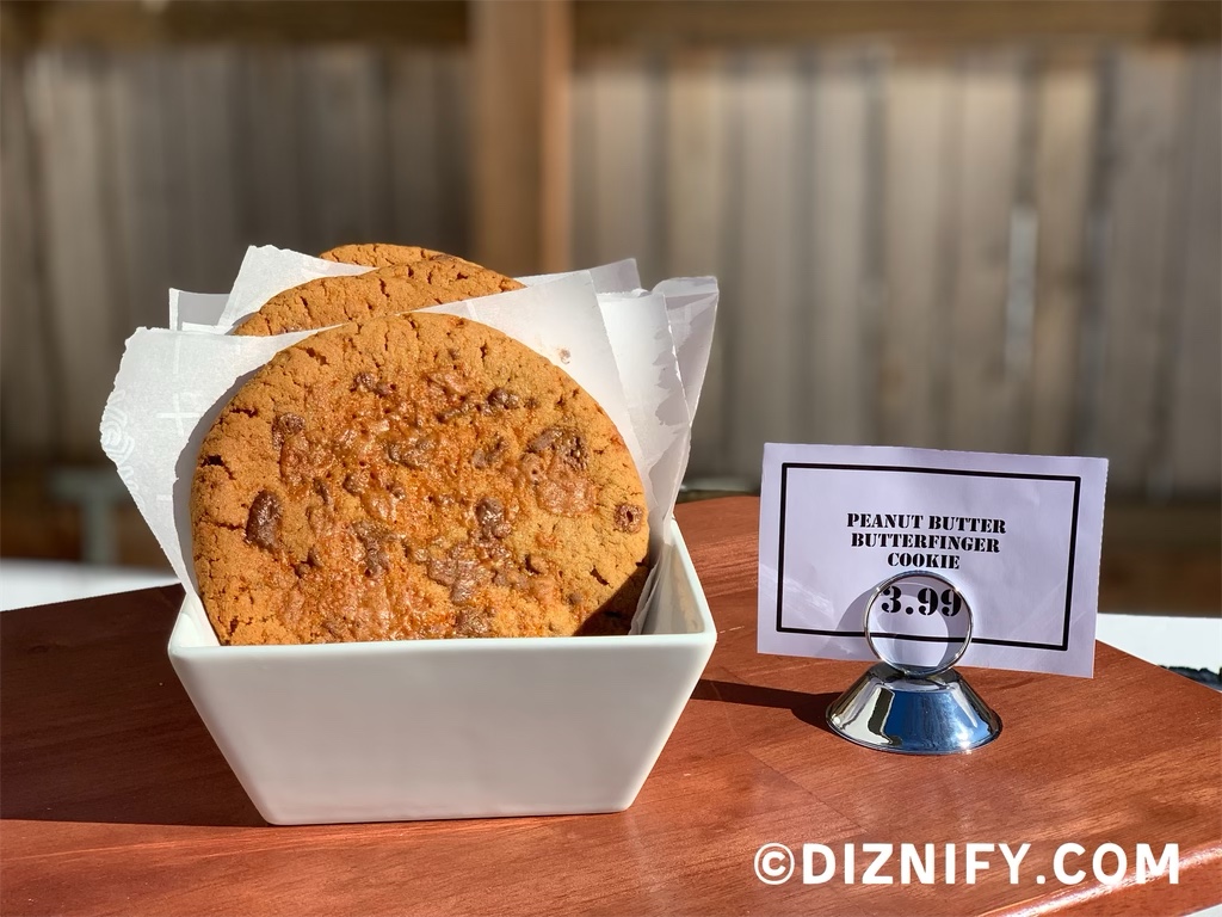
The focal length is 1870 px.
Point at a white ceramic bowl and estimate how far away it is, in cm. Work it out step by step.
Position in the image: (452, 714)
Endpoints: (214, 736), (691, 693)
Span in the image = √((691 - 214)² + (736 - 693)²) = 479 px
Real span ≈ 11.2 cm
Depth = focal length × real span / span in the image = 1870 × 11.2 / 479 = 43.7 cm
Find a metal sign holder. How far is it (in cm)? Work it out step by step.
Position in the image: (913, 697)
Endpoints: (876, 588), (934, 754)
Span in the image = √((934 - 876)² + (754 - 588)²) = 176 px
Real span ≈ 4.7 cm
Depth = focal length × real span / span in the image = 1870 × 4.7 / 176 = 49.9 cm
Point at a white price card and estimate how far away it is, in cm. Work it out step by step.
Position in the image: (938, 533)
Endpoints: (760, 541), (1098, 565)
Span in the image = √((1098 - 760)² + (565 - 541)²) = 339 px
Real span ≈ 9.0 cm
Depth = focal length × real span / span in the image = 1870 × 9.0 / 339 = 49.6 cm
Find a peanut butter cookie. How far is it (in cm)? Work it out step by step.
Position in the image: (414, 494)
Endpoints: (195, 491), (642, 498)
Span in the image = √((642 - 195)² + (498 - 491)²) = 447 px
Real span ≈ 11.2 cm
Depth = focal length × real span / span in the image = 1870 × 11.2 / 447 = 46.9 cm
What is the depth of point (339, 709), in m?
0.43
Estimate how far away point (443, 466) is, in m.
0.47
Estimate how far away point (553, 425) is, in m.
0.48
